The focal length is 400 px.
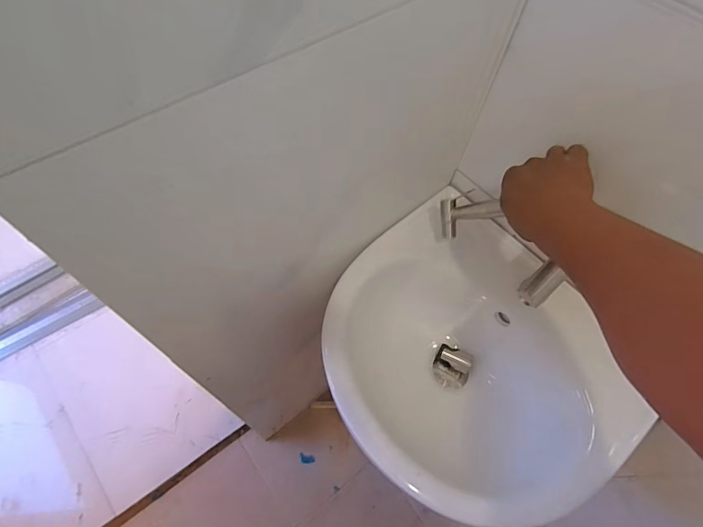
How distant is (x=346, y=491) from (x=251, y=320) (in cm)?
86.0

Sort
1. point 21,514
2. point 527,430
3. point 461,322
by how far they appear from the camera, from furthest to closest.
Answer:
1. point 21,514
2. point 461,322
3. point 527,430

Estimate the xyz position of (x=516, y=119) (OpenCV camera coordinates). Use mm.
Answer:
(250, -219, 607)

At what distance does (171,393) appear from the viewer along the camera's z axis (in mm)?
1180

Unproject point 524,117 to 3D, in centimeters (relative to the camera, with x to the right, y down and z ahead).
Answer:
(26.0, -21.9, 60.1)

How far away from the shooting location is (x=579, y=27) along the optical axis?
0.528 meters

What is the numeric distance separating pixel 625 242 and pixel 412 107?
33.4 centimetres

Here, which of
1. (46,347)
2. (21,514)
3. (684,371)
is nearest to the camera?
(684,371)

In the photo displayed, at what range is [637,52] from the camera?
1.611 ft

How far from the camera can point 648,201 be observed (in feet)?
1.655

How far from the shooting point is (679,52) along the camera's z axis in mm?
458

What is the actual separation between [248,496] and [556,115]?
1.206 m

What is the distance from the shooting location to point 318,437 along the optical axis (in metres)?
1.207

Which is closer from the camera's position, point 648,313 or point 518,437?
point 648,313

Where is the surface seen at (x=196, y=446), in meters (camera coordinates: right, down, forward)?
(-0.447, 0.526, 1.150)

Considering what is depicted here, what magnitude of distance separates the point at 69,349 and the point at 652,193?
1560mm

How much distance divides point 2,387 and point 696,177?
166.2 cm

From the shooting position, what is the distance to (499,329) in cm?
60.9

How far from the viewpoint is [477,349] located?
626mm

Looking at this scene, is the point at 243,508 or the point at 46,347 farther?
the point at 46,347

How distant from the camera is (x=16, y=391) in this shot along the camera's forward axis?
1.203m

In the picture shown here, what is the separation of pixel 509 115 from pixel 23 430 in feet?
4.931

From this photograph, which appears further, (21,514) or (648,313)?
(21,514)
